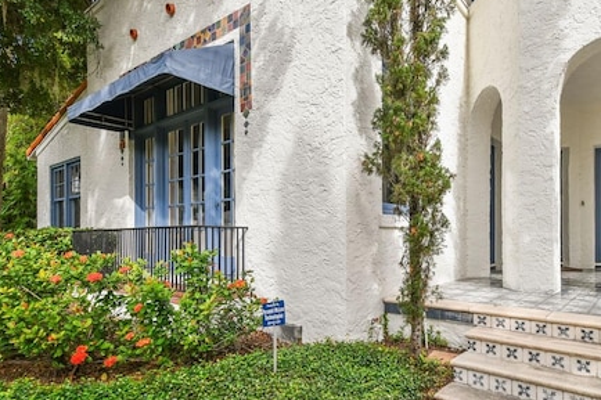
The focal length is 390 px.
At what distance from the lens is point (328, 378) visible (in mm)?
3071

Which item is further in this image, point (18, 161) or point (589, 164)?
point (18, 161)

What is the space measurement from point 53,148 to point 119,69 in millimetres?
3643

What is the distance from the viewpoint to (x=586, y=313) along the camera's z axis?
340 cm

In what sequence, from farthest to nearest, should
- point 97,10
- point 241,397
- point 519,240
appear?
point 97,10 > point 519,240 > point 241,397

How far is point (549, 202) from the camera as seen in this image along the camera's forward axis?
181 inches

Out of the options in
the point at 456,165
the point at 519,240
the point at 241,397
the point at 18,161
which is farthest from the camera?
the point at 18,161

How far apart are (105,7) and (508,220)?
8.72 m

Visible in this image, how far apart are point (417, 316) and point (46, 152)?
10507mm

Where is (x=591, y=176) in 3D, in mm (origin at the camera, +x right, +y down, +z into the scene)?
(5969, -483, 7271)

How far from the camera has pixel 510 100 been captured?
528 centimetres

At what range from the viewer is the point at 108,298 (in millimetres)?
4083

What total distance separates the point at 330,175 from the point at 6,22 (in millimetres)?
8483

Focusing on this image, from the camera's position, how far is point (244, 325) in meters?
4.32

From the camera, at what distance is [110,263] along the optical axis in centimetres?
444

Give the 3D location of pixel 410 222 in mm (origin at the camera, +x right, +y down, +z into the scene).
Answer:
(1141, 234, 3827)

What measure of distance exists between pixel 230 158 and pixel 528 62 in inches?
171

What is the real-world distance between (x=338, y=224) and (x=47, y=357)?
11.4 feet

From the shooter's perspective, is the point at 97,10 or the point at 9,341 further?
the point at 97,10

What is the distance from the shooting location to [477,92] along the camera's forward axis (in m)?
6.22

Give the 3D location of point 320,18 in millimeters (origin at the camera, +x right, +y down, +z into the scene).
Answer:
(262, -2028, 4534)

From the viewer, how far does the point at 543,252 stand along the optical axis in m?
4.61

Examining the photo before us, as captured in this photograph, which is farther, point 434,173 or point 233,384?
point 434,173
